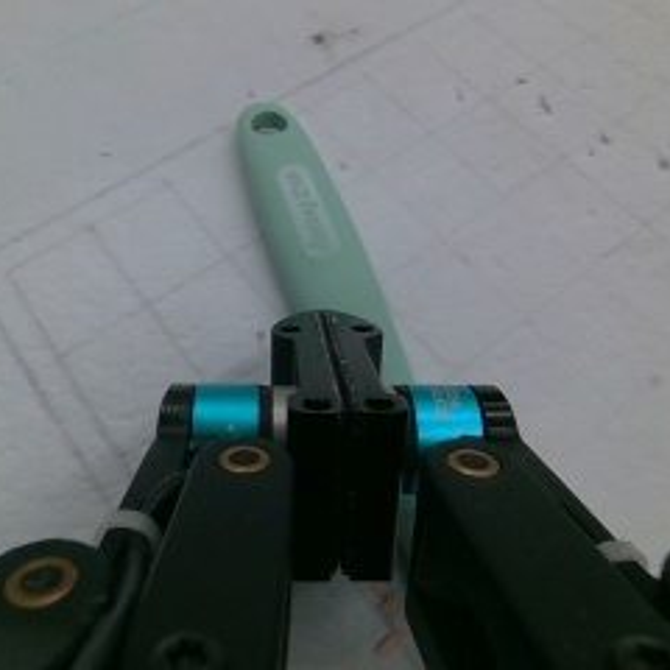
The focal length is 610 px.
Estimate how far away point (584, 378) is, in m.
0.115
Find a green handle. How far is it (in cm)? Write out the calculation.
Location: (308, 233)
Edges: (278, 267), (355, 234)
Apparent span = sqrt((355 - 278)^2 + (267 - 234)^2) = 84 px
Physical span: about 1.8 cm
Depth = focal length * physical span / apparent span = 610 * 1.8 / 84 = 13.1 cm
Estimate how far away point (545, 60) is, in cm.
15.7
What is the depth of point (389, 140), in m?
0.143
